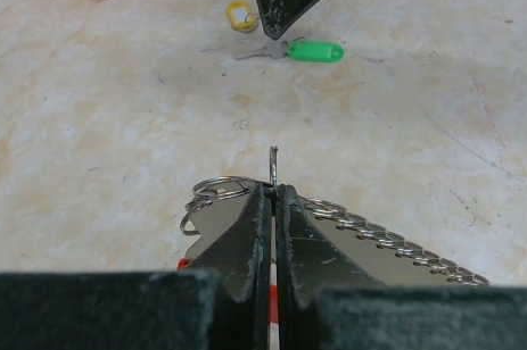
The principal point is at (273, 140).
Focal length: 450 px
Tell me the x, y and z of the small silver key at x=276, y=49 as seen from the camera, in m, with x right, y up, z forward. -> (0.002, 0.082, 0.399)
